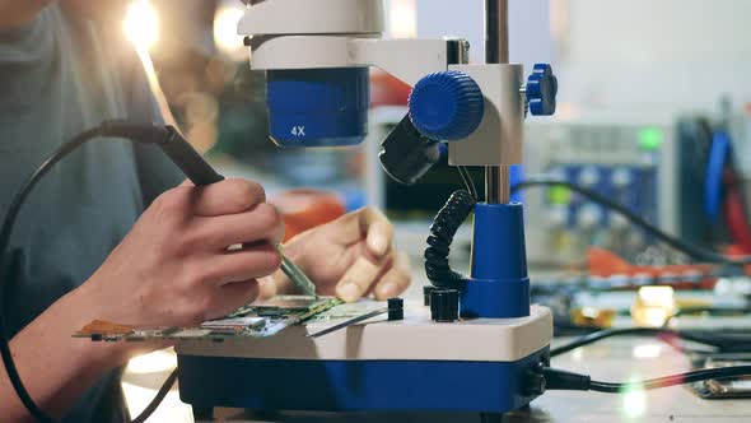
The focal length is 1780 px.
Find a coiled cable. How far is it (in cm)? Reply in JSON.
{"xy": [446, 238], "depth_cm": 113.5}
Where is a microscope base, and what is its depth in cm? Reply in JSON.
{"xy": [372, 367], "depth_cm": 110.9}
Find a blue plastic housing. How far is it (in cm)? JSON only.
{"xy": [357, 384], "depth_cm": 111.3}
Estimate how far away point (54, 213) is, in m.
1.32
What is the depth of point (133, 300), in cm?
110.6
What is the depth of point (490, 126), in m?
1.12
